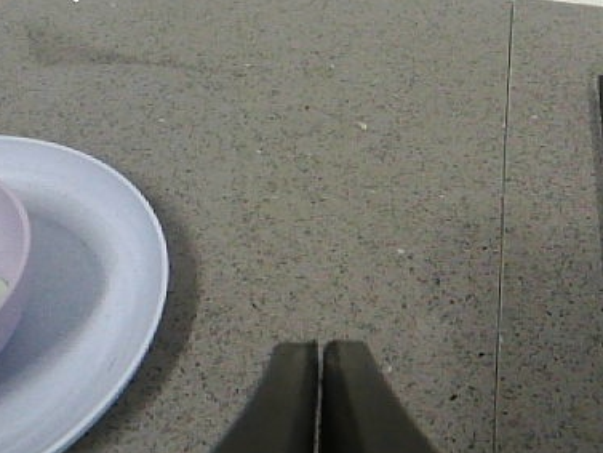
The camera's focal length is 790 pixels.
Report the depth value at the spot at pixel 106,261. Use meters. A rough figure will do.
0.41 m

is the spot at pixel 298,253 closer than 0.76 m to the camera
Yep

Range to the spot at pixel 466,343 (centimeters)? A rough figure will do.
39 cm

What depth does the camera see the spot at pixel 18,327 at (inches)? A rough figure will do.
15 in

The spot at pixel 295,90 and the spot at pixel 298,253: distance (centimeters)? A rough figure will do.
15 cm

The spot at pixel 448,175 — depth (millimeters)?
477 mm

